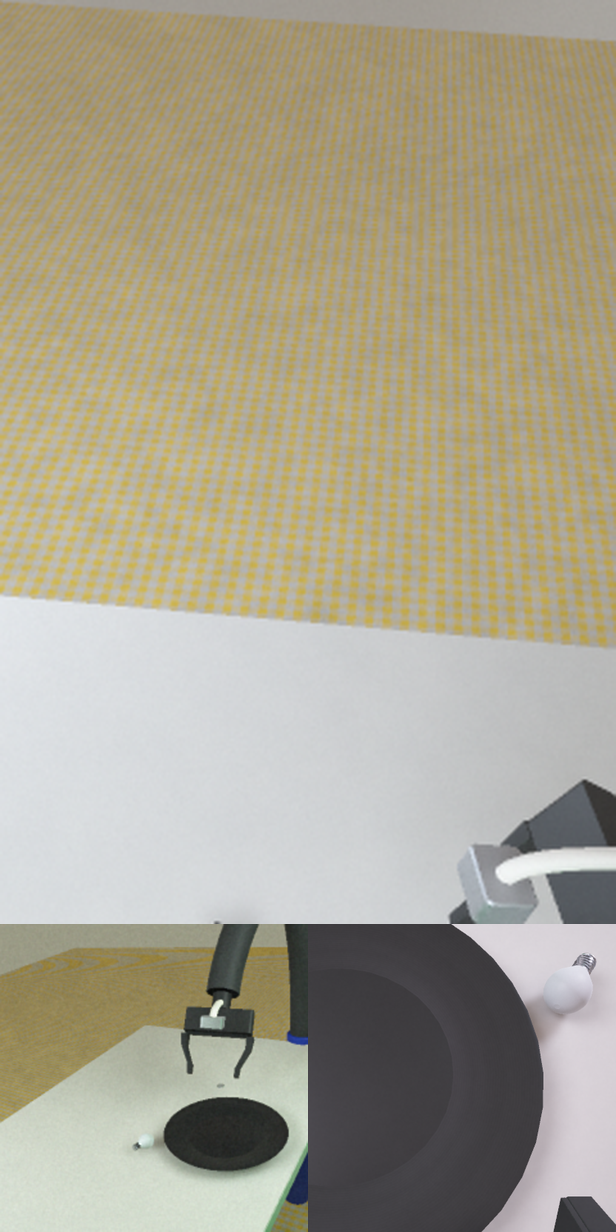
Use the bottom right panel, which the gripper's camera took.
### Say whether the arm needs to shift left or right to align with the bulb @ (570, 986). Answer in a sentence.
Compared with the jaws, the bulb @ (570, 986) is off to the right.

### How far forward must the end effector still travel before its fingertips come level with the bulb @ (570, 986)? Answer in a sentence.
For the fingertips to be even with the bulb @ (570, 986), the arm must advance 14.5 centimetres.

